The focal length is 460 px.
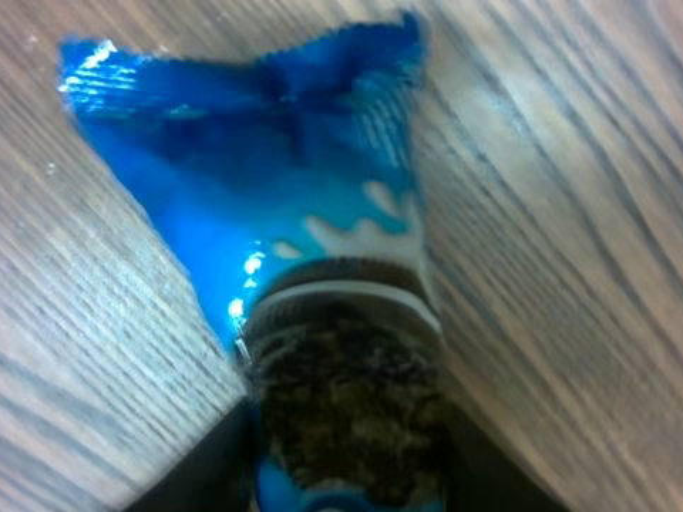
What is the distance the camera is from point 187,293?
112mm

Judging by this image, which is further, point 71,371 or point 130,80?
point 71,371

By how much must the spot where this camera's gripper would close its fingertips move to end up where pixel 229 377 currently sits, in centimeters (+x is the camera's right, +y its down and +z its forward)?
(-2.9, -0.4, 2.2)

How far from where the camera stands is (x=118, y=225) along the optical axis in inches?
4.31

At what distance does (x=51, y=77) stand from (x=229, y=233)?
5.8 cm

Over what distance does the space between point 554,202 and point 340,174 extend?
49 millimetres

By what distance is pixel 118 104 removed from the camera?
0.309ft

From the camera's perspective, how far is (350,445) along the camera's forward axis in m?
0.07

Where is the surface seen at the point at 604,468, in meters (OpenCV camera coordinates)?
(0.067, 0.054, 0.116)

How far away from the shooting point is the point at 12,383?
0.402 feet

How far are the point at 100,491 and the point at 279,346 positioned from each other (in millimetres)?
92

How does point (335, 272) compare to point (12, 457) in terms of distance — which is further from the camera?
point (12, 457)

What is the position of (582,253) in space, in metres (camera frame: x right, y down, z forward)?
(0.055, 0.000, 0.103)

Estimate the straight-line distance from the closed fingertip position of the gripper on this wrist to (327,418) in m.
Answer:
0.03

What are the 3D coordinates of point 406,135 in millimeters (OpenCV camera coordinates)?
(14, -25, 96)

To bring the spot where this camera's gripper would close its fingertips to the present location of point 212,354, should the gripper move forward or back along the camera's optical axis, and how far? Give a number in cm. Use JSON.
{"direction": "forward", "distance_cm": 2.1}

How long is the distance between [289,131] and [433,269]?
0.148 ft

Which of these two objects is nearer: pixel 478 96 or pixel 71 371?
pixel 478 96

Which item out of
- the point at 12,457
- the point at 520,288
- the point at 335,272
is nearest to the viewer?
the point at 335,272

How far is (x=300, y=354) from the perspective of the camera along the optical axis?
2.96 inches

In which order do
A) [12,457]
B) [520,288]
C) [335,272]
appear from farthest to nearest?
[12,457]
[520,288]
[335,272]

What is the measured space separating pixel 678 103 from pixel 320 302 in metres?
0.09

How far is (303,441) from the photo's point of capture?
71mm

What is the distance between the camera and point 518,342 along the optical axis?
10.9 cm

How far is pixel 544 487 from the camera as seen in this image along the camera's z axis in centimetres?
11.9

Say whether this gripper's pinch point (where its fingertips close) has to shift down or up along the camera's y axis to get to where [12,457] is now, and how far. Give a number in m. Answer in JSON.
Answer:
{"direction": "down", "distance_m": 0.022}

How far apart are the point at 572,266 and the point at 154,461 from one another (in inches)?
4.66
